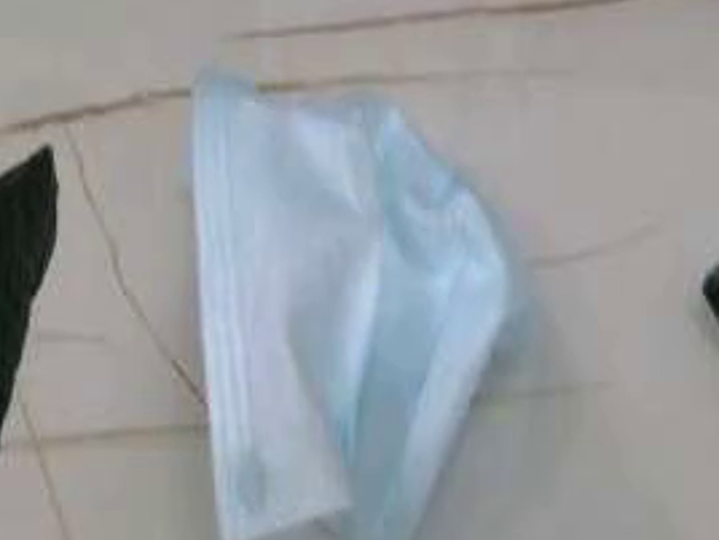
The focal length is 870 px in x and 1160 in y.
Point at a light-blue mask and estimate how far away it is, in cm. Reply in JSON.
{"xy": [355, 280], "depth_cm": 21.0}
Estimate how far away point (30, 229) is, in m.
0.11
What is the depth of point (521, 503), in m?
0.22
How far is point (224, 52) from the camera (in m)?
0.35
